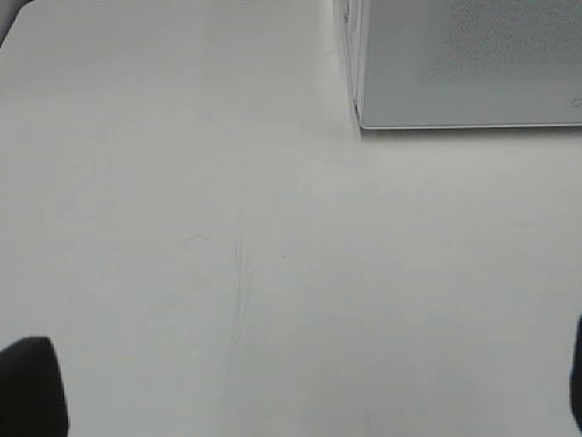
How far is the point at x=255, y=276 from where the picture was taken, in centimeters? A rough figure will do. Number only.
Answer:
45
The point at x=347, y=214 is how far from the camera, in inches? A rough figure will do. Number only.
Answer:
19
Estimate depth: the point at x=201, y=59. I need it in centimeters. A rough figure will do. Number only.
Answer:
63
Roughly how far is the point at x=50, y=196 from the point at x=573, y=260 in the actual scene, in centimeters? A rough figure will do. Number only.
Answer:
40
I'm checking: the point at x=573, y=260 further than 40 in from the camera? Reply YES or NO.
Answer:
NO.
